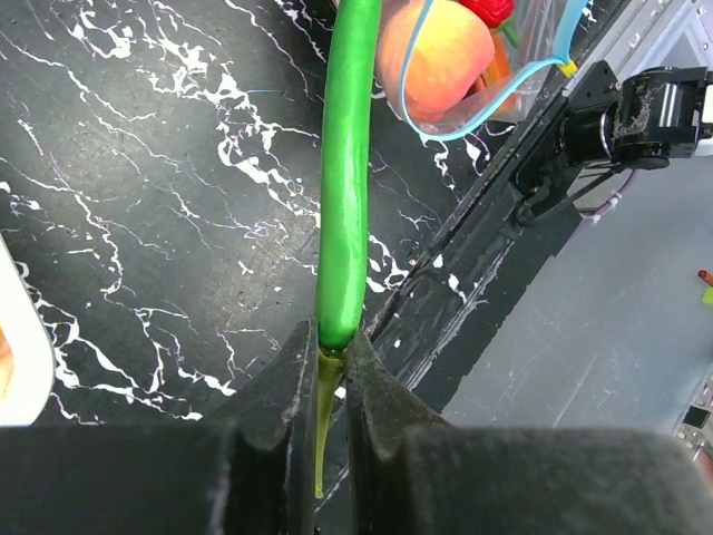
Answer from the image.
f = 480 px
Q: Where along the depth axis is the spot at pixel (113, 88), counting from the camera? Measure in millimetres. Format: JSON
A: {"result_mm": 356}
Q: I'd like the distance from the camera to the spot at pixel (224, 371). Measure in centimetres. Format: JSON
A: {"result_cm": 41.3}
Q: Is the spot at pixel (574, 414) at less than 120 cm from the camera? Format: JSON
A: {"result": true}
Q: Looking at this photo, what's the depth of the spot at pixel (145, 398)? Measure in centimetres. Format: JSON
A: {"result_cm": 38.5}
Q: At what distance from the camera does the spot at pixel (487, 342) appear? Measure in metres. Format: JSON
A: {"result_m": 0.539}
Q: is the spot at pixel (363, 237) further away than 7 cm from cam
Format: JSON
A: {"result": true}
